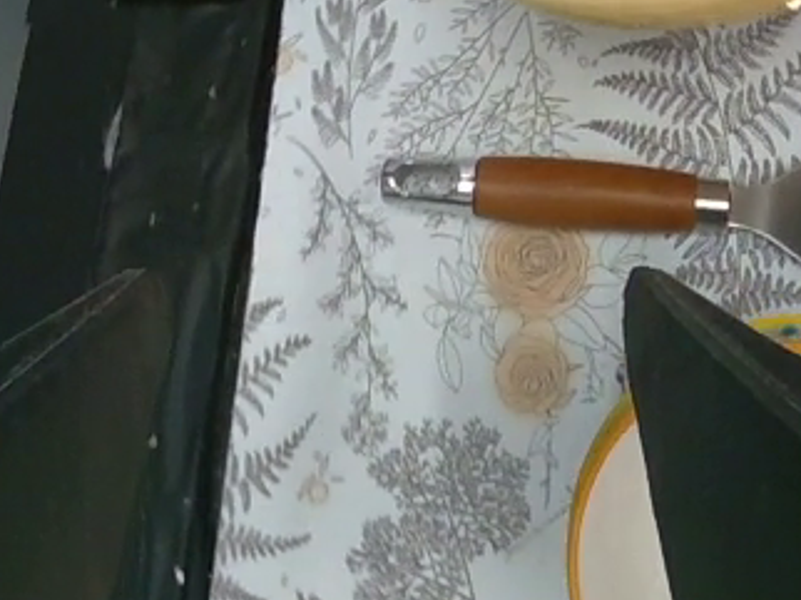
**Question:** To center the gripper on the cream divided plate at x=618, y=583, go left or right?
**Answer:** My answer: right.

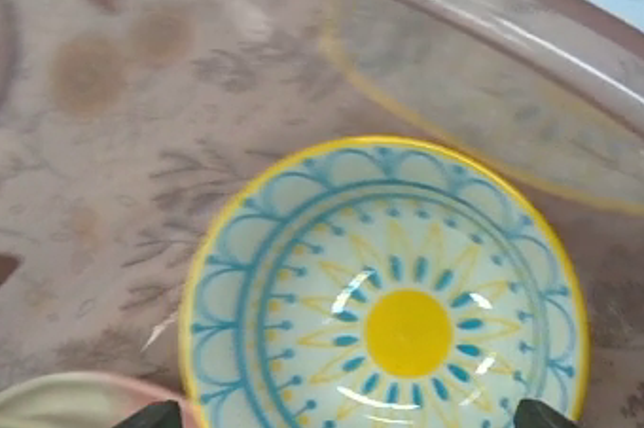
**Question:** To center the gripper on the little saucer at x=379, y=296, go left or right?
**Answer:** My answer: right.

